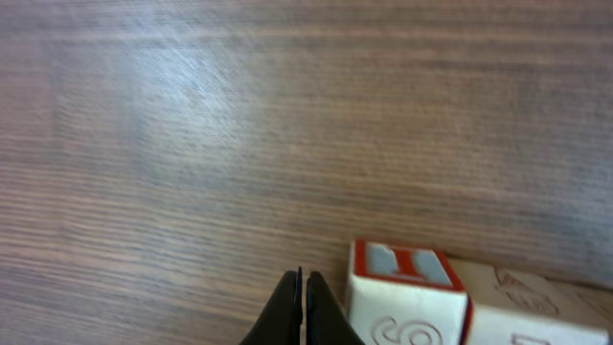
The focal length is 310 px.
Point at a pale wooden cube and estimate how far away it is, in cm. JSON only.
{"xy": [407, 297], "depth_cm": 7.9}
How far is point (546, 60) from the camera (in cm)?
9.2
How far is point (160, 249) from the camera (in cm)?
12.7
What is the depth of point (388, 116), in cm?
10.2
